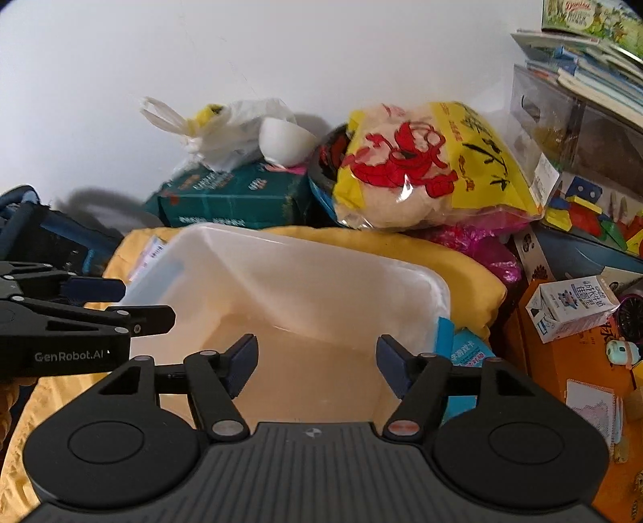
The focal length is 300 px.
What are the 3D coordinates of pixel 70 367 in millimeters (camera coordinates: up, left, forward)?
(-43, 110, 93)

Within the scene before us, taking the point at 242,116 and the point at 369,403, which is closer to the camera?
the point at 369,403

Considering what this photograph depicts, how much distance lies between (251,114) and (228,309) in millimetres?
304

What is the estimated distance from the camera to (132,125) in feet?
1.904

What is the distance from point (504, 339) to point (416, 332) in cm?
18.1

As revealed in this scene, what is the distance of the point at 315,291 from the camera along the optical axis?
29.8 centimetres

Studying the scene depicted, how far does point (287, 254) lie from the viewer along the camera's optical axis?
0.279 m

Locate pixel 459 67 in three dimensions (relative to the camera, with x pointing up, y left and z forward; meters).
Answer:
(0.338, -0.234, 0.377)

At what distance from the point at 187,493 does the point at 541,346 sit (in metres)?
0.325

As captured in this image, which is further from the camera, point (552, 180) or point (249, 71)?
point (249, 71)

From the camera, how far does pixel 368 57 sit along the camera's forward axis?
0.407 m

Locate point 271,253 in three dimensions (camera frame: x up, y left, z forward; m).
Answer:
(0.016, 0.047, 0.286)

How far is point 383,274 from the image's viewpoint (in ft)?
0.827

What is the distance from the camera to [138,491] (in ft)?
0.109

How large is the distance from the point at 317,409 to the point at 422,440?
0.258 metres

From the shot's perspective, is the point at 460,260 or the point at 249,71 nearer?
the point at 460,260

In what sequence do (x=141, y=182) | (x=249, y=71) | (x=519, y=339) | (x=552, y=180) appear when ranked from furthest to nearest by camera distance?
(x=141, y=182) → (x=249, y=71) → (x=519, y=339) → (x=552, y=180)

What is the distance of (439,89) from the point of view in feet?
1.366

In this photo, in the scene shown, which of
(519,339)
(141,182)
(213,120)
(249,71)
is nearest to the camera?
(519,339)

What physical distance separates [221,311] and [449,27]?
55.8 cm

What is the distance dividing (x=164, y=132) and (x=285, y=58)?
1.146 ft

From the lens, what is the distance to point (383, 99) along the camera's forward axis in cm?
45.7

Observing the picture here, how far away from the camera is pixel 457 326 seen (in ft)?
0.924
